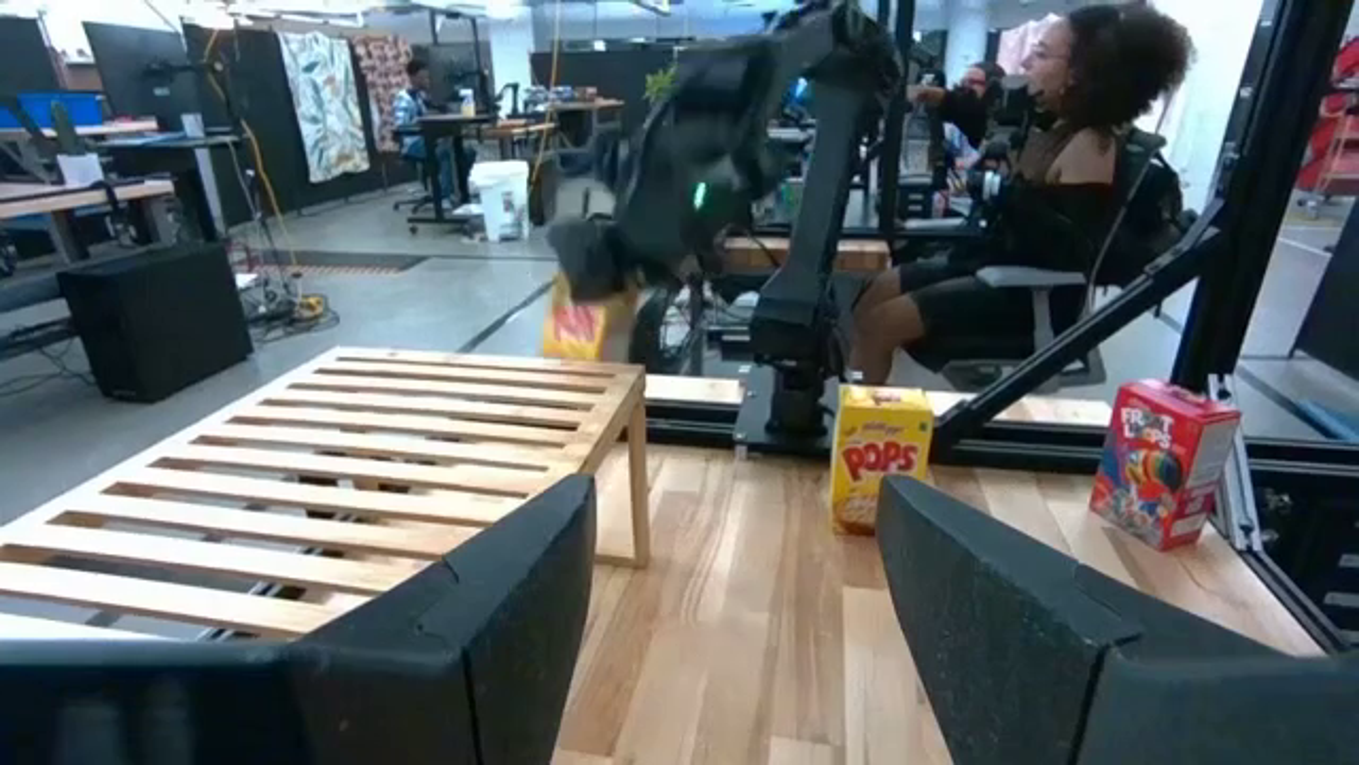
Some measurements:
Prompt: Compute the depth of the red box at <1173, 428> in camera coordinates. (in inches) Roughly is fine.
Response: That's 21 in.

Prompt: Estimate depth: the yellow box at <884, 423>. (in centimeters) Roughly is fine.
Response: 54 cm from the camera.

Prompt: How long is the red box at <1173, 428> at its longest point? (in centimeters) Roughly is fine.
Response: Around 13 cm long.

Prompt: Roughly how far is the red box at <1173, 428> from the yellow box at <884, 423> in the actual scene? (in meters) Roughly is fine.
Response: 0.23 m

